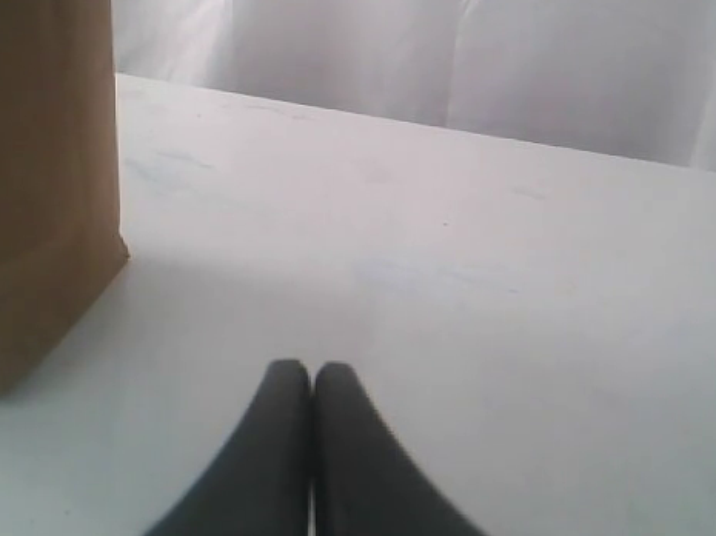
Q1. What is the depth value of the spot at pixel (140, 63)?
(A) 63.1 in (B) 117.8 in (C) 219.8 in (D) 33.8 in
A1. (D)

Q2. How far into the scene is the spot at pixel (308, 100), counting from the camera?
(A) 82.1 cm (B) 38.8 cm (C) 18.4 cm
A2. (A)

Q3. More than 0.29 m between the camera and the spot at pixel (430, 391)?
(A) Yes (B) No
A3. (A)

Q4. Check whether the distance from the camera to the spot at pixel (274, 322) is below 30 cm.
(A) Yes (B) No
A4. (B)

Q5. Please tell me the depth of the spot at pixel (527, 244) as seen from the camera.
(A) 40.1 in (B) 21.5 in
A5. (B)

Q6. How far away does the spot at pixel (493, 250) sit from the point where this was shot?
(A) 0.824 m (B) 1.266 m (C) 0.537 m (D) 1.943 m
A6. (C)

